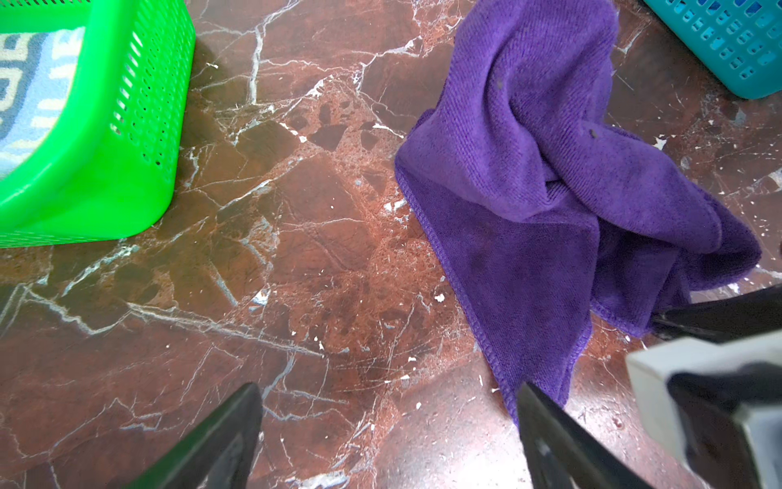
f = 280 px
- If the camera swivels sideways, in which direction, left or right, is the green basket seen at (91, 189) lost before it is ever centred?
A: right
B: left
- A
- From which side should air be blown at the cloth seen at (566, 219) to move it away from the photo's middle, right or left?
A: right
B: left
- B
